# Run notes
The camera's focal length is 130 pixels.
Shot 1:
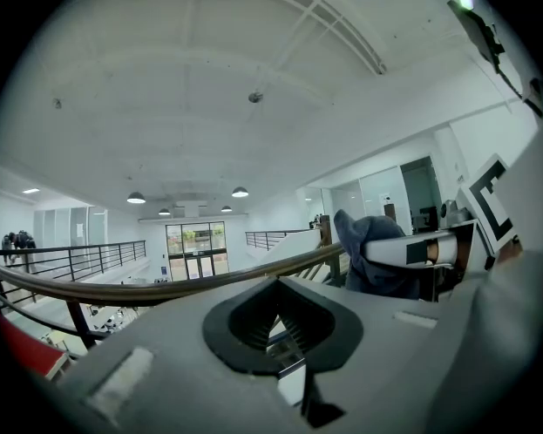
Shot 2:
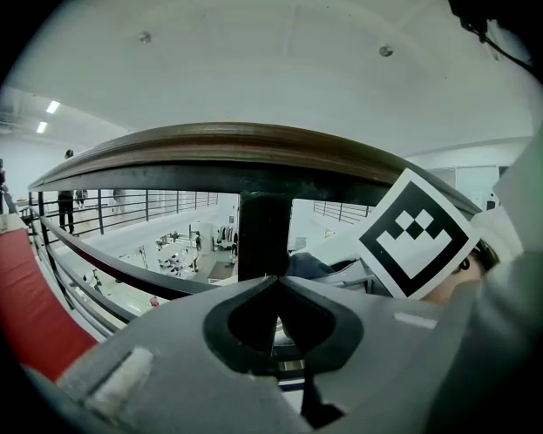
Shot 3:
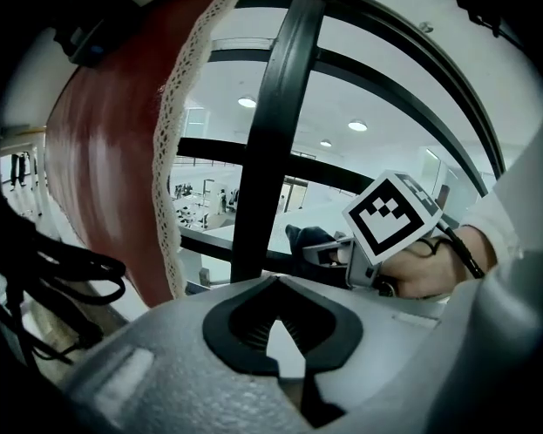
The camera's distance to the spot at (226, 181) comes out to 7.47m.
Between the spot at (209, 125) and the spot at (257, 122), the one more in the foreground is the spot at (257, 122).
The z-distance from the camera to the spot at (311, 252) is 0.20m.
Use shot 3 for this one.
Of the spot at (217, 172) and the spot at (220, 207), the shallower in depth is the spot at (217, 172).
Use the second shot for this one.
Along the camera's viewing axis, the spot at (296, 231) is 8.09m out.
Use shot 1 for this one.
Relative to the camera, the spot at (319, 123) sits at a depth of 2.40m.
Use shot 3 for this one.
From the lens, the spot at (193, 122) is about 3.85m away.
